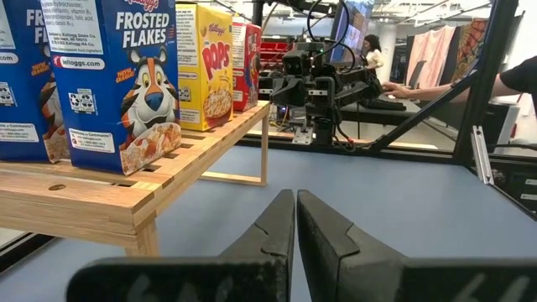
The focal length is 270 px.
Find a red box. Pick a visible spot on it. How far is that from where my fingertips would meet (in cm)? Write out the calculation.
Where the fingertips would meet: at (296, 201), depth ≈ 11.0 cm
Red box: at (247, 32), depth ≈ 36.1 cm
Ahead = object depth − fingertip depth = 36.1 − 11.0 = 25.1 cm
Right of the fingertips ≈ -4.2 cm
Down from the fingertips ≈ -18.1 cm
Distance = √(ahead² + right² + down²) = √(25.1² + (-4.2)² + (-18.1)²) = 31.2 cm
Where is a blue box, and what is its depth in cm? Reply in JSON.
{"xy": [32, 131], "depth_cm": 17.5}
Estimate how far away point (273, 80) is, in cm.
56.7
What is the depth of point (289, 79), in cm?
57.1
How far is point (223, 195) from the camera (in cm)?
50.3
